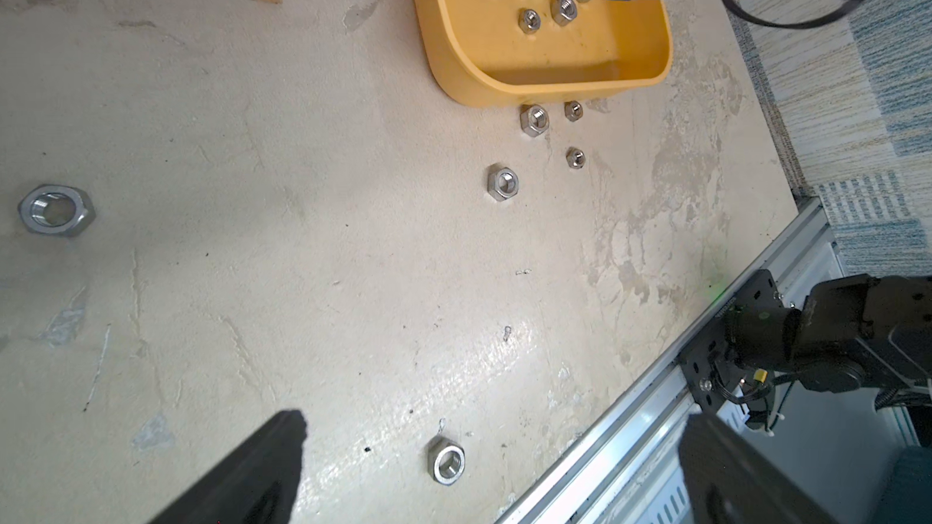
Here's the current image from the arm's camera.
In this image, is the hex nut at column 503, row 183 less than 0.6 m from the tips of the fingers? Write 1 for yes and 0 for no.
1
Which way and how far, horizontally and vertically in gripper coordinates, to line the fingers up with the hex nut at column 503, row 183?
right by 0.003 m; down by 0.049 m
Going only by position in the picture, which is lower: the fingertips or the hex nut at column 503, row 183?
the fingertips
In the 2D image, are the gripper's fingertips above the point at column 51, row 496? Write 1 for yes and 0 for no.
1
